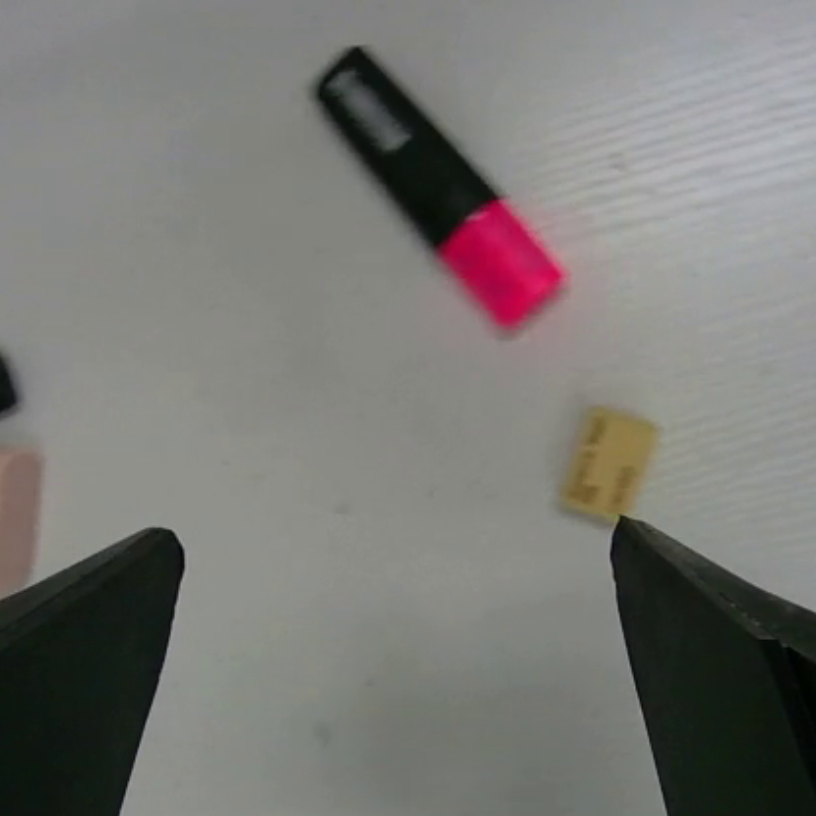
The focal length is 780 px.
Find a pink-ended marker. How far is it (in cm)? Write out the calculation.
Pixel: (446, 199)
Opposite edges: (335, 61), (537, 309)
Size in the image = √((537 − 335)² + (309 − 61)²) = 320 px
Actual size ≈ 10.5 cm
Distance from the camera = focal length × actual size ÷ size in the image = 780 × 10.5 ÷ 320 = 25.6 cm
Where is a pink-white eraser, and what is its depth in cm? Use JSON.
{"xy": [0, 485], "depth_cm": 28.7}
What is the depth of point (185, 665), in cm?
29.4
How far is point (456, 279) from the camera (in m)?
0.258
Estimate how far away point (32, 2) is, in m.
0.294
